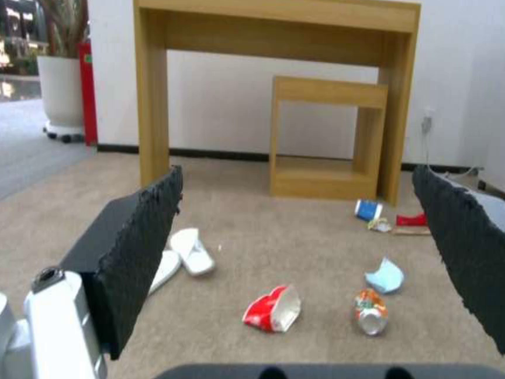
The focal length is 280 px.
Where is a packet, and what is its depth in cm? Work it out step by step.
Location: (273, 309)
Edges: (253, 326), (299, 297)
Size in pixels = √((299 − 253)² + (326 − 297)²) = 54 px
Physical size ≈ 13.3 cm
Depth = focal length × physical size / size in pixels = 280 × 13.3 / 54 = 69.0 cm
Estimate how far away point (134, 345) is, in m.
0.64
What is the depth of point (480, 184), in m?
1.83
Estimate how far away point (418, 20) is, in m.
1.31
